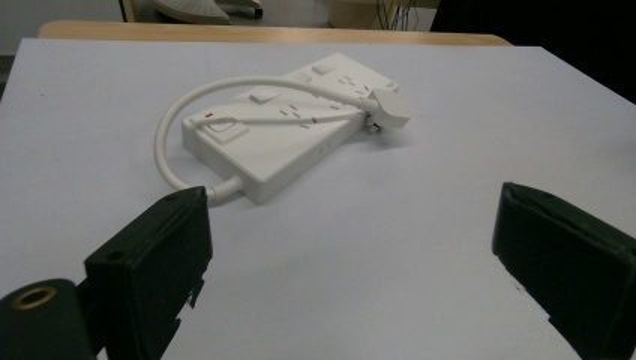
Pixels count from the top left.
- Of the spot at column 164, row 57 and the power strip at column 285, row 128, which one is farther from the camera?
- the spot at column 164, row 57
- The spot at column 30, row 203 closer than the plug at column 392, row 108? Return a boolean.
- true
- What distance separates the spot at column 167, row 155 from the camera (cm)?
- 25.2 cm
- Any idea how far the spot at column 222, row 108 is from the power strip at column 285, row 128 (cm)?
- 5.3 cm
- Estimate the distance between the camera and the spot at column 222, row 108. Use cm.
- 26.3 cm
